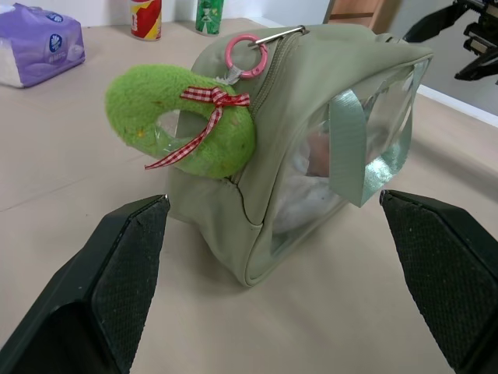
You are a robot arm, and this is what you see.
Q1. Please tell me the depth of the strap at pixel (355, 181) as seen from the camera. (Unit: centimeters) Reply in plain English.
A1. From the lens, the strap at pixel (355, 181) is about 19.8 centimeters away.

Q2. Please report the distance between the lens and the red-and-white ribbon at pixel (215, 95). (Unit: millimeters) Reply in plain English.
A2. The red-and-white ribbon at pixel (215, 95) has a depth from the camera of 161 millimeters.

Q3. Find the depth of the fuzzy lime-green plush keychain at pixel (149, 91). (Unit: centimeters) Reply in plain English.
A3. From the viewpoint of this photo, the fuzzy lime-green plush keychain at pixel (149, 91) is 15.8 centimeters away.

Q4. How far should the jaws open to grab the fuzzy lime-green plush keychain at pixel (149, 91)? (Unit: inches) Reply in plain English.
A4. The real width of the fuzzy lime-green plush keychain at pixel (149, 91) is roughly 2.0 inches.

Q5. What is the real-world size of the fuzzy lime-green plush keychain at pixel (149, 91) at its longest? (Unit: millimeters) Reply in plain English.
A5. The longest visible dimension of the fuzzy lime-green plush keychain at pixel (149, 91) is 81 millimeters.

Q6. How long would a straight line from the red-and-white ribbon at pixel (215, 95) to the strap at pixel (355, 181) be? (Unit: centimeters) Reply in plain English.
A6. The vector from the red-and-white ribbon at pixel (215, 95) to the strap at pixel (355, 181) has a length of 10.3 centimeters.

